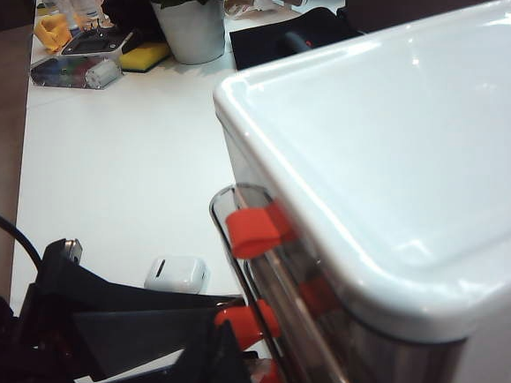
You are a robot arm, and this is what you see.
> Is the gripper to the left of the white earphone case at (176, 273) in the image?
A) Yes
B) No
B) No
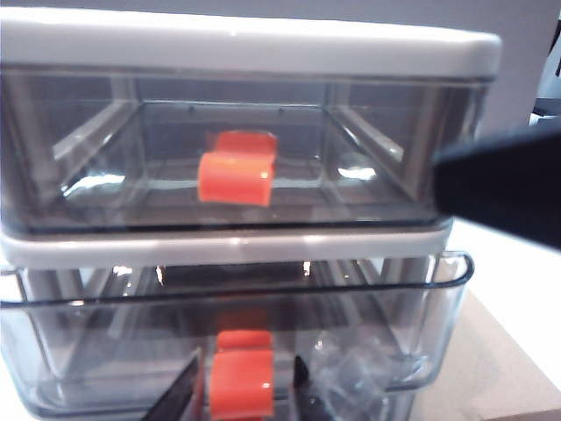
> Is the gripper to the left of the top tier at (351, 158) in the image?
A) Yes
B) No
A) Yes
